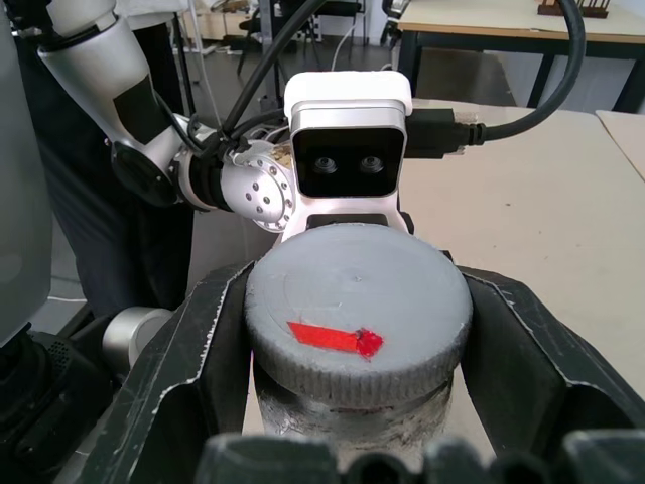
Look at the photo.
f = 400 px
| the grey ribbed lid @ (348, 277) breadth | 4.5 cm |
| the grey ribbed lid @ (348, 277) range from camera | 8.8 cm |
